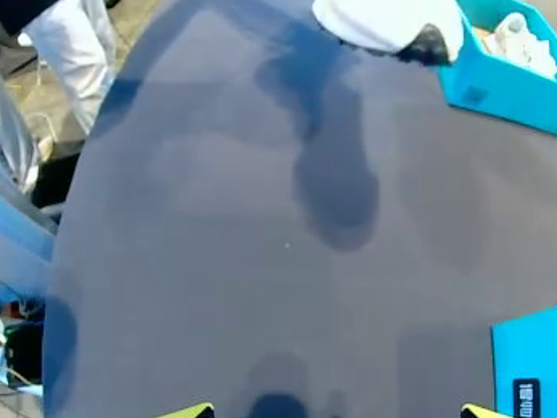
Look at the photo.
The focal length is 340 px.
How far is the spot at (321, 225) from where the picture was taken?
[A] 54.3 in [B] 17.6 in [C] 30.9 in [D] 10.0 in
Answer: B
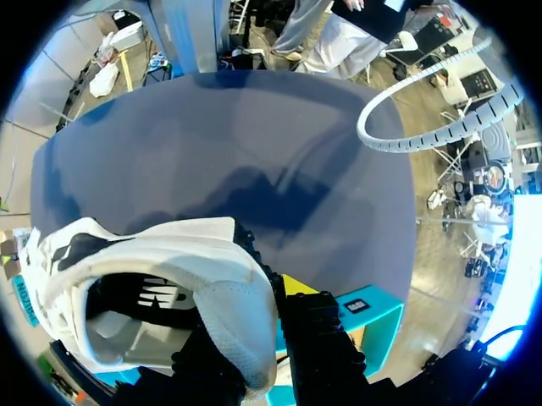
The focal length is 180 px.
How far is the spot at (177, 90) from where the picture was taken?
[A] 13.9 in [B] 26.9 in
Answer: A
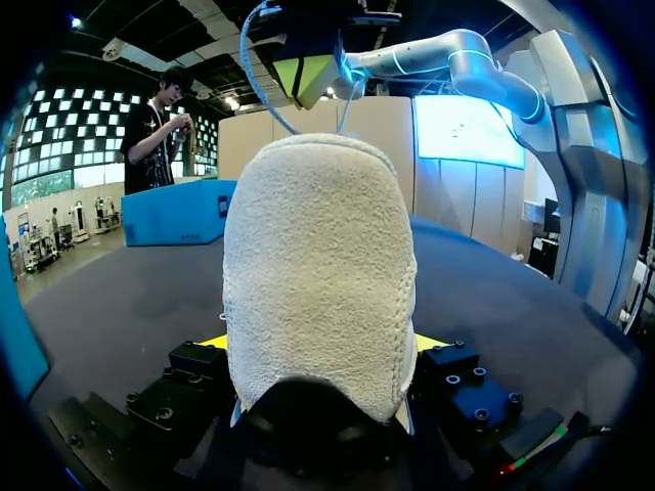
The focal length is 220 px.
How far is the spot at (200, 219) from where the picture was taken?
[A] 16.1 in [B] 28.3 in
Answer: A
